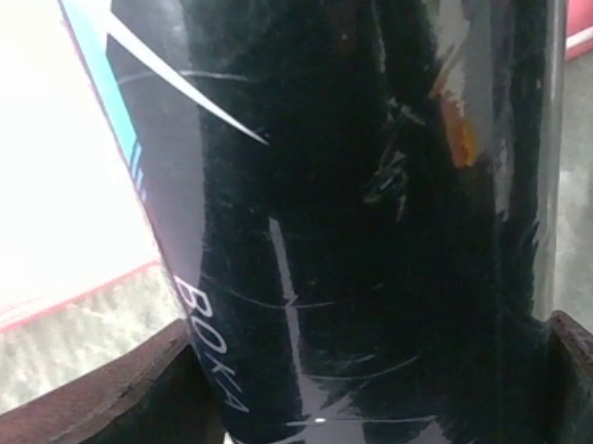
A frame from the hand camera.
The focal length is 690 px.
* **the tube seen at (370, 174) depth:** 3 in
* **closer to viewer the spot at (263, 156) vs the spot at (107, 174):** The spot at (263, 156)
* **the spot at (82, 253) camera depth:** 14 in
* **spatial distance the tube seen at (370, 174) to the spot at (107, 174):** 10 in
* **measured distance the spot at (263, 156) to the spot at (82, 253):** 12 in
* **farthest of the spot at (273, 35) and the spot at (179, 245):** The spot at (179, 245)
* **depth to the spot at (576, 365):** 4 in
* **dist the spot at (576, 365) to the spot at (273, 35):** 3 in
